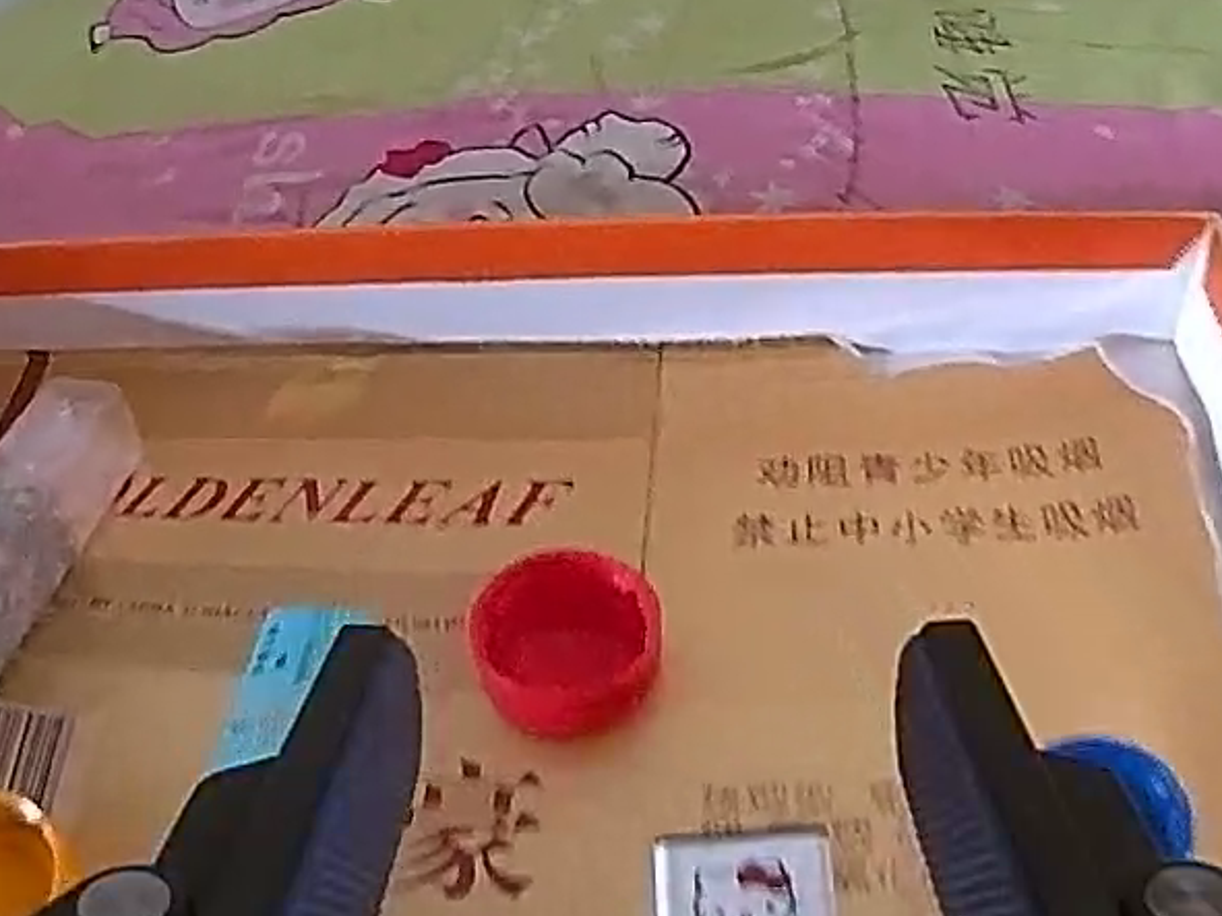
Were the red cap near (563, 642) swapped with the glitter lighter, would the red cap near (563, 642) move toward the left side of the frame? yes
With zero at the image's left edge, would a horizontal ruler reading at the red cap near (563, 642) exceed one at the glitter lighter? yes
